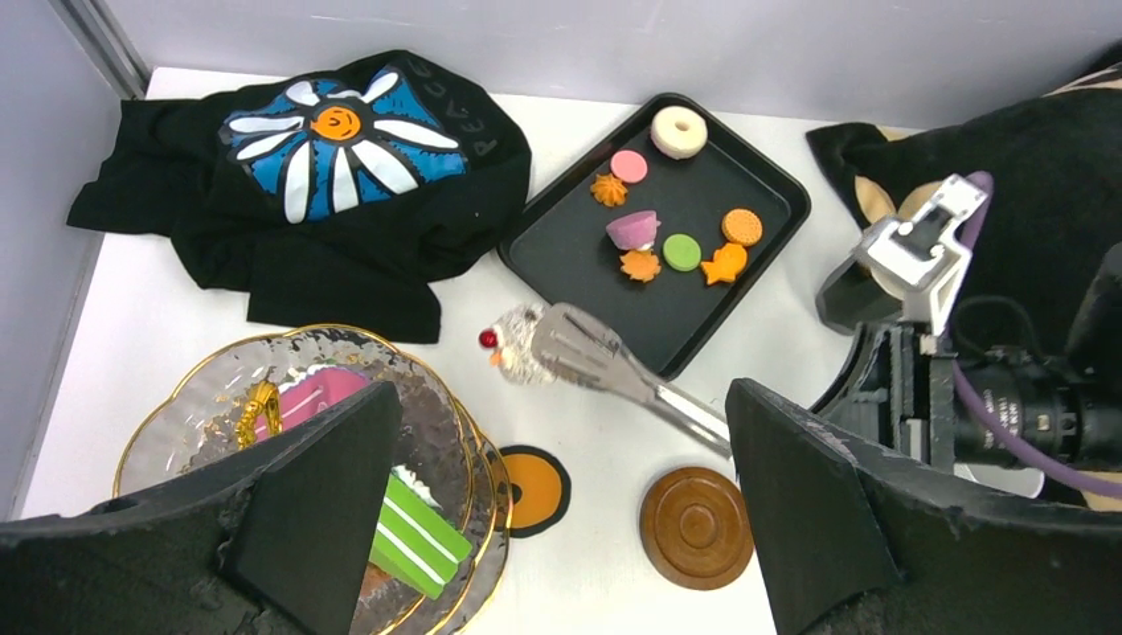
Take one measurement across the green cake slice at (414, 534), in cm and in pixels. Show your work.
True size ≈ 3.3 cm
Edges: (388, 573), (432, 509)
Size in the image = √((432 - 388)² + (573 - 509)²) = 78 px
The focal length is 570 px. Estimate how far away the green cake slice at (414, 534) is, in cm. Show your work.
Depth = focal length · true size / size in the image = 570 · 3.3 / 78 = 24.1 cm
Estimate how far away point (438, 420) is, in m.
0.294
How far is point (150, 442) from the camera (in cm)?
26.9
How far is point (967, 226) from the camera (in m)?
0.306
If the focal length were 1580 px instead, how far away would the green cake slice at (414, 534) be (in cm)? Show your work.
Depth = focal length · true size / size in the image = 1580 · 3.3 / 78 = 66.8 cm
